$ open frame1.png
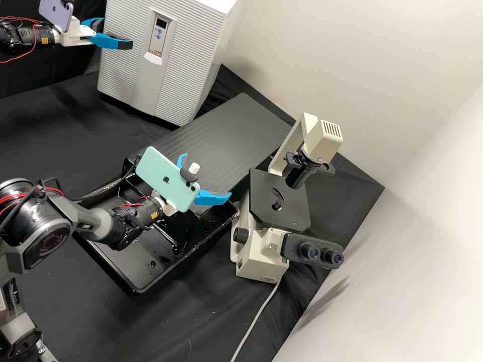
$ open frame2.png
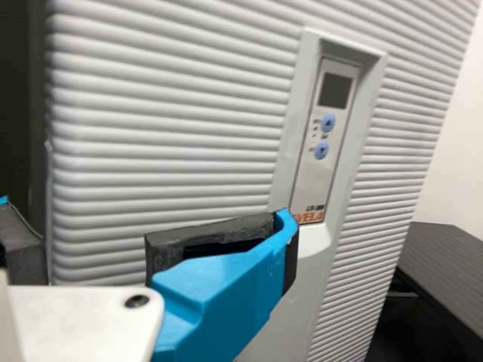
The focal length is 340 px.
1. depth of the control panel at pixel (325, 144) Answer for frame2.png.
9.0 inches
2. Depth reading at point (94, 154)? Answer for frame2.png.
6.2 inches
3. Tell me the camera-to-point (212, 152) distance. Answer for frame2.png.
7.4 inches
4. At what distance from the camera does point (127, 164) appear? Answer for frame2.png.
6.6 inches
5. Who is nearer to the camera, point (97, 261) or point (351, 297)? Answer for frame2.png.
point (97, 261)
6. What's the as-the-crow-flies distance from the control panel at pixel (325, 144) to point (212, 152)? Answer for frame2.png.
3.3 inches
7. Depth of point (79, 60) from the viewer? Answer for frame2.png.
5.7 inches
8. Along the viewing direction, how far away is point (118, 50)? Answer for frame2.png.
5.9 inches
